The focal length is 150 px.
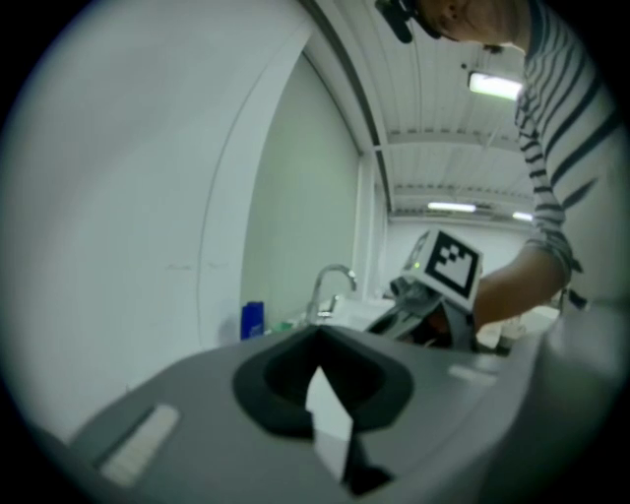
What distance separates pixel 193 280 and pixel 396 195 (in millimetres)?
3862

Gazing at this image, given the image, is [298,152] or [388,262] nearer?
[298,152]

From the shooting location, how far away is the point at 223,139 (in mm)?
238

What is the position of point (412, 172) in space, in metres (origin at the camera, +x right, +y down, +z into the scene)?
(1.895, -1.580, 2.432)

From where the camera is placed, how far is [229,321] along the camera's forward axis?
11.21 inches

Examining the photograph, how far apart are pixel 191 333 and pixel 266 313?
1.223 ft

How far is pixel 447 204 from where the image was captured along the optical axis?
9.207ft

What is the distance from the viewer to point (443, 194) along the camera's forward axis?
264.0 centimetres

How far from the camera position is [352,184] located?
159.7 centimetres

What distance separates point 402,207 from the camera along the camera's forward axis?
4.079m

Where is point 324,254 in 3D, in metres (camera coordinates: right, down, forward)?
(0.051, 0.015, 1.035)

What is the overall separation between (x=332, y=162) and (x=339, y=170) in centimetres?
15.0

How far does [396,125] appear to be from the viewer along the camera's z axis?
1.473 metres

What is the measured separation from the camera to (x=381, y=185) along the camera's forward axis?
267.7cm

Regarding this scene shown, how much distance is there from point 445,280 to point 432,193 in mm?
3908

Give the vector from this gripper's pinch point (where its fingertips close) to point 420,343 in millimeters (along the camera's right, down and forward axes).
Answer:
(93, 35, 3)

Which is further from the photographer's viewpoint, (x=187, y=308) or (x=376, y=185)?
(x=376, y=185)

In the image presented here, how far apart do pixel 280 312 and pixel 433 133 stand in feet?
8.729

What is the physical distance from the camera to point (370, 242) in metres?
1.786

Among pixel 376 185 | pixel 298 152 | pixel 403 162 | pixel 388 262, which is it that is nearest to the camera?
pixel 298 152

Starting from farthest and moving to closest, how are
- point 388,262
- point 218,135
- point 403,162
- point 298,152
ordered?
point 388,262 > point 403,162 > point 298,152 > point 218,135

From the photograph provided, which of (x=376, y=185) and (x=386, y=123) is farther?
(x=376, y=185)

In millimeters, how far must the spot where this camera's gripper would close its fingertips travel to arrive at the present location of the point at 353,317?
694

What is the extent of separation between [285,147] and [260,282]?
2.016 ft

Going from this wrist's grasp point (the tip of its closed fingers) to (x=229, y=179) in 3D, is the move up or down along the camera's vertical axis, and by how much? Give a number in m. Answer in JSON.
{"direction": "up", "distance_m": 0.208}

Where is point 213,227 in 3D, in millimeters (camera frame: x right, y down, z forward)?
(-201, -48, 251)

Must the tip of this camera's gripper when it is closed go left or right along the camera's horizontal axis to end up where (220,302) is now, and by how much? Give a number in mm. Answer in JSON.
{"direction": "left", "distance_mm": 209}
